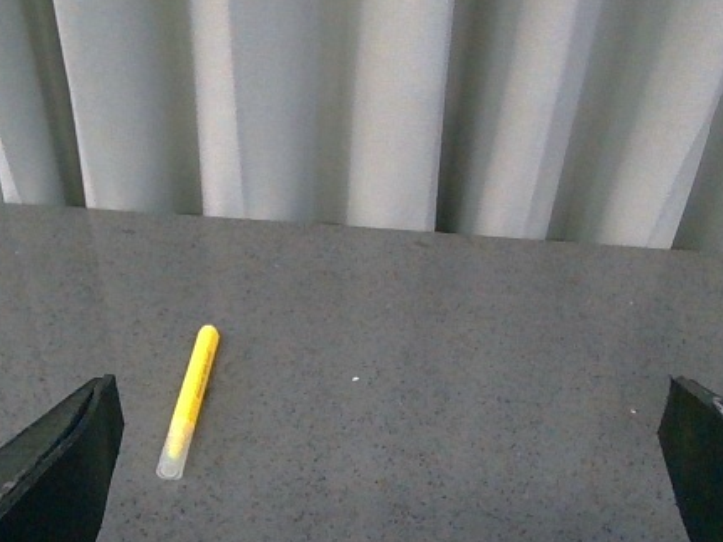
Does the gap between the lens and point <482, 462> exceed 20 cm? Yes.
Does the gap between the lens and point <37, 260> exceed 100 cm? No.
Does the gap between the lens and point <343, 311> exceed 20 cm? Yes.
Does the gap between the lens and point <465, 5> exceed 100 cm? No.
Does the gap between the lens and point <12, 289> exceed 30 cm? Yes.
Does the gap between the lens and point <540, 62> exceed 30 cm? Yes.
